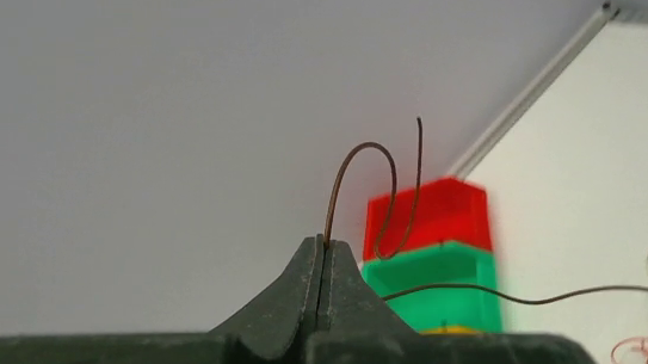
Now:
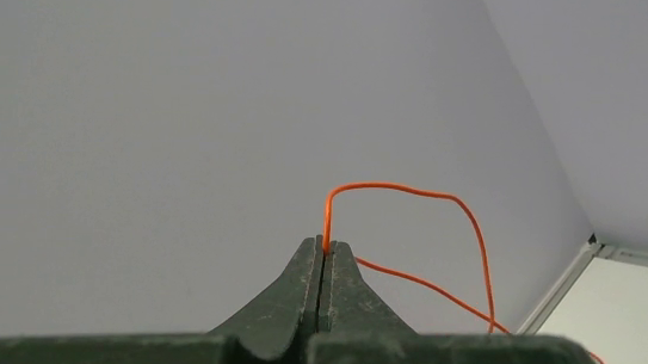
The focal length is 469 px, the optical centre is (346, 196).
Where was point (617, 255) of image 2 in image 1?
[634, 20]
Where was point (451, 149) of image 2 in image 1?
out of view
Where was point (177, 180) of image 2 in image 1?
out of view
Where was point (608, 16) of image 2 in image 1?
out of view
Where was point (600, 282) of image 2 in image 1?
[609, 51]
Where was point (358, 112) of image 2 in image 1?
out of view
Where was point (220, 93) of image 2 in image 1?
out of view
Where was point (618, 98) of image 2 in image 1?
out of view
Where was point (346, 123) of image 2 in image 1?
out of view
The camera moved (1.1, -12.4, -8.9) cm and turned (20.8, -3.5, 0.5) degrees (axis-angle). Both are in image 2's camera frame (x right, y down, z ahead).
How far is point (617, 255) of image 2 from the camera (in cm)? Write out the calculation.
Match in image 1: (634, 20)
Lens distortion: small
Corrected for the turn = (634, 20) rotated by (-20.8, 3.5, -0.5) degrees = (653, 192)
Shift in y = 192 − 255 = -63 px
Pixels from centre = 192 − 196 = -4 px
Depth = (focal length × move down − pixels from centre × move ahead) ÷ shift = (469 × (-12.4) − (-4) × (-8.9)) ÷ (-63) = (-5815.6 − 35.6) ÷ (-63) = -5851.2 ÷ (-63) = 92.9 cm
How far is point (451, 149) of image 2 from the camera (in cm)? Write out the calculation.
Match in image 1: out of view, so can't triangulate
Depth ≈ 80.0 cm
